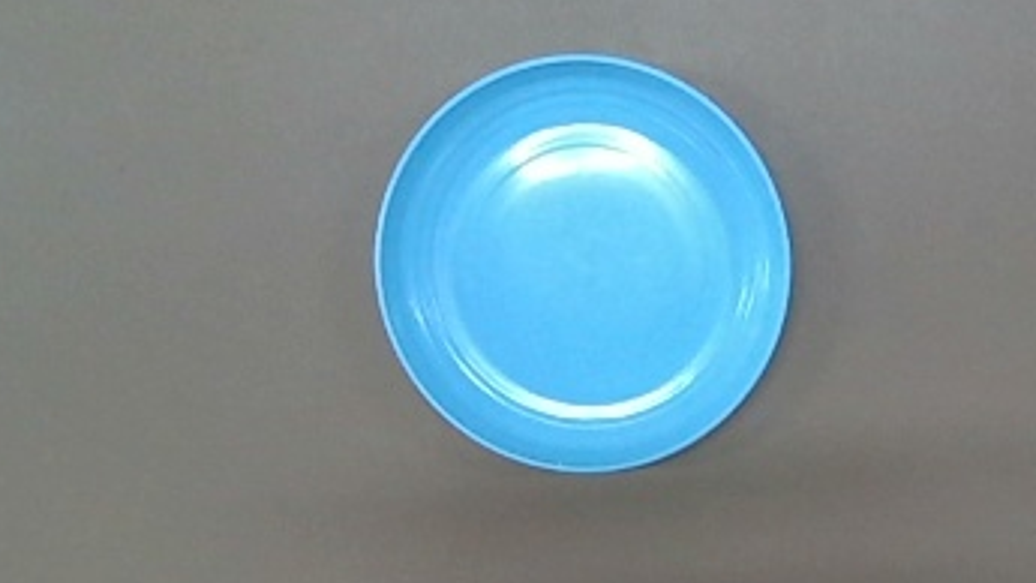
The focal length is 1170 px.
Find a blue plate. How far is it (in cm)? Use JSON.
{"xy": [584, 256], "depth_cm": 56.9}
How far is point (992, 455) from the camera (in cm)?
58.4
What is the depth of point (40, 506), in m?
0.602
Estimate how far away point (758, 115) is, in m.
0.561
